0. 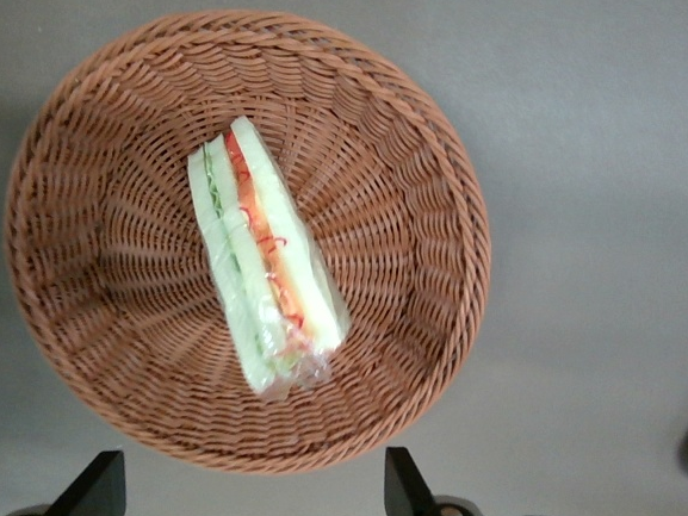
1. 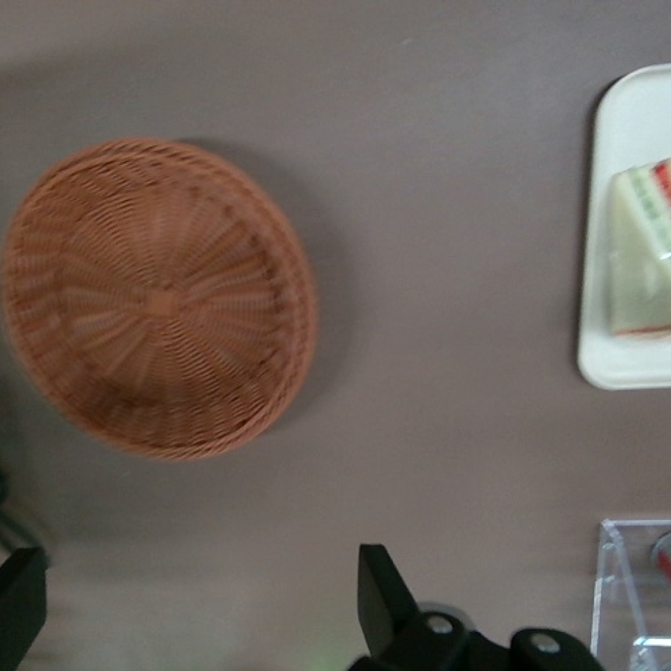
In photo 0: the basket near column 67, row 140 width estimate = 0.283 metres
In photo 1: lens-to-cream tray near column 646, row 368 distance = 0.486 metres
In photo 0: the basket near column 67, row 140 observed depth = 0.263 metres
